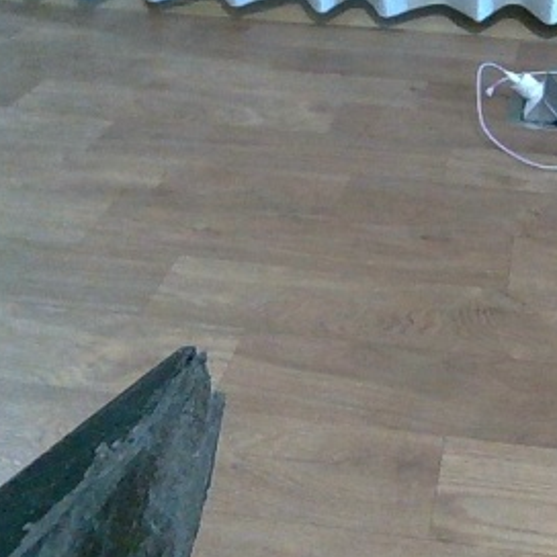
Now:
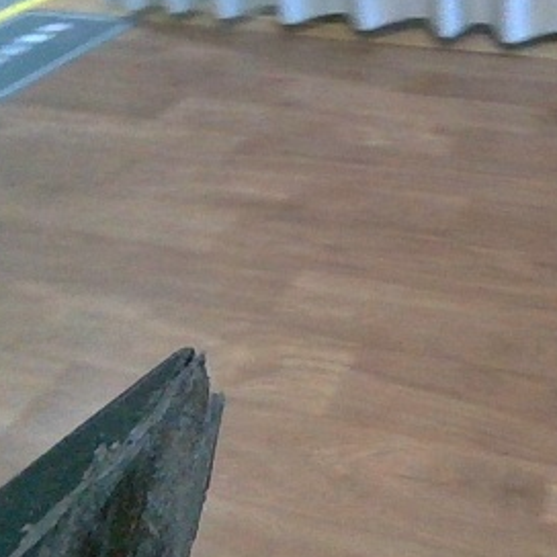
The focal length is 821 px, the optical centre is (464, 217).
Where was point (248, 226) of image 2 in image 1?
[120, 214]
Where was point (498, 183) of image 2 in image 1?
[380, 158]
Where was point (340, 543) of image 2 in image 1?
[232, 532]
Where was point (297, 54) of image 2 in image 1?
[166, 32]
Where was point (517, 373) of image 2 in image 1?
[405, 347]
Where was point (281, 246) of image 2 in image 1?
[156, 233]
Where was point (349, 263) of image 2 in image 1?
[229, 246]
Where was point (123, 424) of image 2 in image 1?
on the gripper
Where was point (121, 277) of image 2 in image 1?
out of view
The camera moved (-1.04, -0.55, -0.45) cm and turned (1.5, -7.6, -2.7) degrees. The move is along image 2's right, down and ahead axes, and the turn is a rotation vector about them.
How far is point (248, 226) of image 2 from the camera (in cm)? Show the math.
Match in image 1: (120, 214)
Lens distortion: small
Without the rotation = (120, 214) rotated by (-1.5, 7.6, 2.7) degrees = (242, 222)
Shift in x = 242 − 248 = -6 px, too small to triangulate
Depth ≈ 112.2 cm
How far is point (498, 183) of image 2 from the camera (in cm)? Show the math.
Match in image 1: (380, 158)
Lens distortion: small
Without the rotation = (380, 158) rotated by (-1.5, 7.6, 2.7) degrees = (492, 179)
Shift in x = 492 − 498 = -6 px, too small to triangulate
Depth ≈ 121.3 cm
